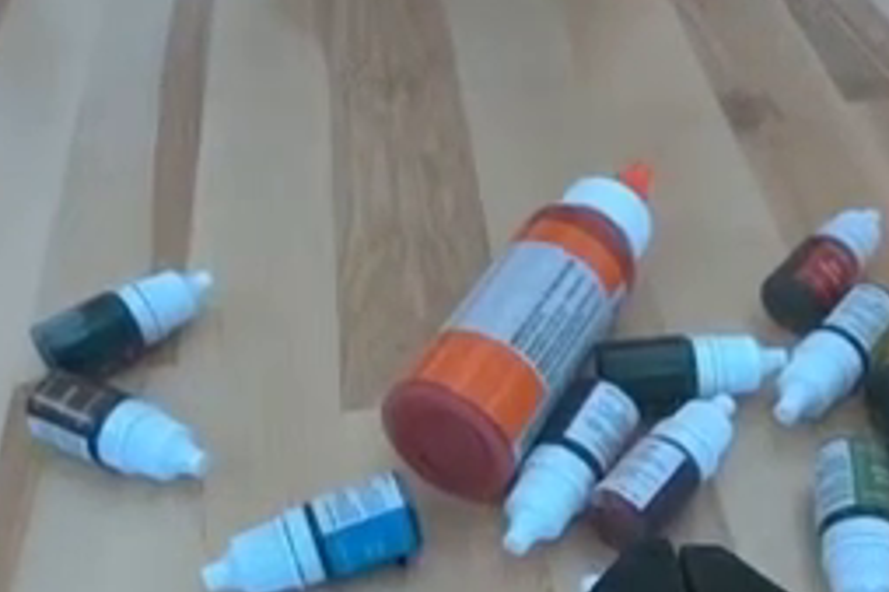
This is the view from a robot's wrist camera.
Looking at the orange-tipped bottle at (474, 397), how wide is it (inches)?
1.3
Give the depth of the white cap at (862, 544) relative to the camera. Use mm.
246
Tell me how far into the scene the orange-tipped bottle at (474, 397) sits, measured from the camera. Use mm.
259
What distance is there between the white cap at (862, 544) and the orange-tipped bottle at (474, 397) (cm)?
9.2
